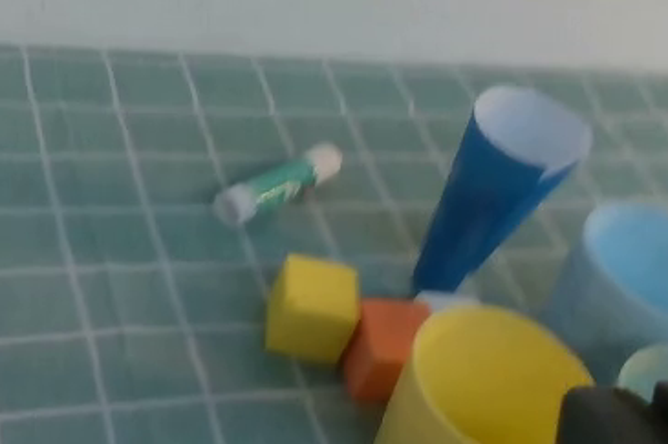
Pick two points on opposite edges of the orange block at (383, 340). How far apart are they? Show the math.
Real size ≈ 5.0 cm
Opposite edges: (365, 400), (397, 299)
Size in the image = √((397 - 365)² + (400 - 299)²) = 106 px
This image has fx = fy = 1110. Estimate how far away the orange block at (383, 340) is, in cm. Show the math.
Depth = focal length × real size / size in the image = 1110 × 5.0 / 106 = 52.4 cm
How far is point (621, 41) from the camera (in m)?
0.787
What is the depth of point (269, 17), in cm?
70.1
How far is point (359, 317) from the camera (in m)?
0.529
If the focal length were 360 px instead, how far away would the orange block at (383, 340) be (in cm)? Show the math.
Depth = focal length × real size / size in the image = 360 × 5.0 / 106 = 17.0 cm
